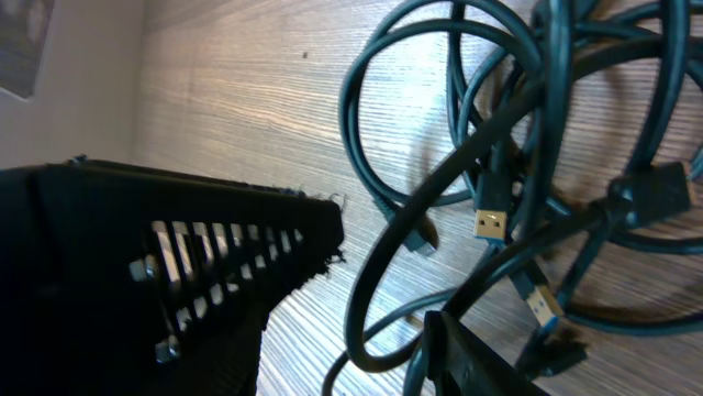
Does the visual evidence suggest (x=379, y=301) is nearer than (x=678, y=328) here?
No

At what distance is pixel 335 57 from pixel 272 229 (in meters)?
0.20

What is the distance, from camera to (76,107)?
23.40 inches

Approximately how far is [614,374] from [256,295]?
0.491 ft

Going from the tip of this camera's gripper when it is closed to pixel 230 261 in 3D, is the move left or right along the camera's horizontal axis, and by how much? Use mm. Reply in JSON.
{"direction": "left", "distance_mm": 32}

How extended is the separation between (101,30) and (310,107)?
0.53 metres

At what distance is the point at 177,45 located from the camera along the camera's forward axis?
50.2cm

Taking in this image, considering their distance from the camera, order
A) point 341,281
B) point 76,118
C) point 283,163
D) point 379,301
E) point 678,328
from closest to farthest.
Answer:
point 678,328
point 379,301
point 341,281
point 283,163
point 76,118

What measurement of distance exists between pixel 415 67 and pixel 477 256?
0.12 meters

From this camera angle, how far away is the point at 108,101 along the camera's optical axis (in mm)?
622

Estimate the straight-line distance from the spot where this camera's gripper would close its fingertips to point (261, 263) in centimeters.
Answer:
3.1

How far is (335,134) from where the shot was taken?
26.7cm

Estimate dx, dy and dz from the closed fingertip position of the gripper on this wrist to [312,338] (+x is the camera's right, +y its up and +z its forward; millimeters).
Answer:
(-28, -77, 188)

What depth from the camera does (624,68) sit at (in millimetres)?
144

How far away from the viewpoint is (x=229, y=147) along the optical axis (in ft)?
1.27

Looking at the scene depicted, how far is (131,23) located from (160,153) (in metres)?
0.26

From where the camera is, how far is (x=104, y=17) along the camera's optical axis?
58.7 centimetres

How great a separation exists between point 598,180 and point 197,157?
0.42 m

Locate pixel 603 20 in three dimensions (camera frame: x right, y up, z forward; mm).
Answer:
(102, 71, 141)

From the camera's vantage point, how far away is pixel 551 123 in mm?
107

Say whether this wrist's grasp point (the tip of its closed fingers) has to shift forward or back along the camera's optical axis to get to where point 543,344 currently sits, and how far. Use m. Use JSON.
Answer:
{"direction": "forward", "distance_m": 0.062}

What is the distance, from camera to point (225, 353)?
6.8 centimetres

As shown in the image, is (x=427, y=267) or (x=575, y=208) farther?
(x=427, y=267)

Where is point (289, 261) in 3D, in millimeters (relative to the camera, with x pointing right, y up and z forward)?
(-18, -20, 109)

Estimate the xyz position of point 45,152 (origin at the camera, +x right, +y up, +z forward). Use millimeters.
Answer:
(-502, 74, 584)

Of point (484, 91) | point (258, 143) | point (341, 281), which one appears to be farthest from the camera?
point (258, 143)

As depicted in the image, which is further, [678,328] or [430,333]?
[678,328]
